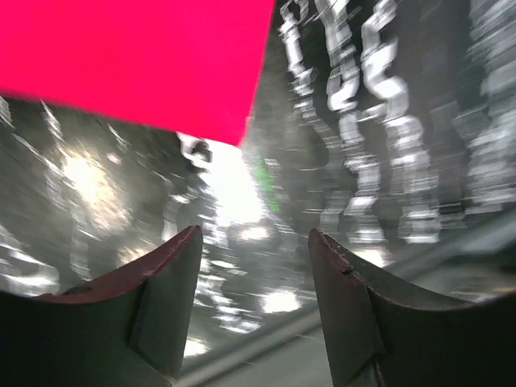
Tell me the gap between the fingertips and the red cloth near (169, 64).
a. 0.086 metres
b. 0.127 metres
b
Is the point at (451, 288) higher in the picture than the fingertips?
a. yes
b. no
b
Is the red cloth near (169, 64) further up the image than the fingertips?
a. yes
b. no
a
